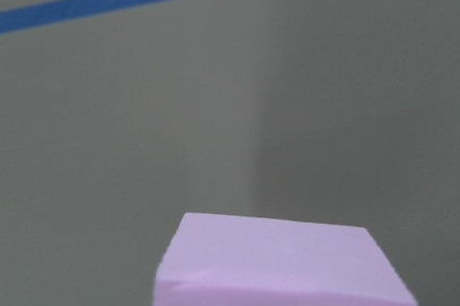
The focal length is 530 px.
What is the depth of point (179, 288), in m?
0.130
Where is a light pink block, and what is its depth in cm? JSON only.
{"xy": [247, 284], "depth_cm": 13.1}
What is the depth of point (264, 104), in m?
0.247
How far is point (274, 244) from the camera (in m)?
0.158
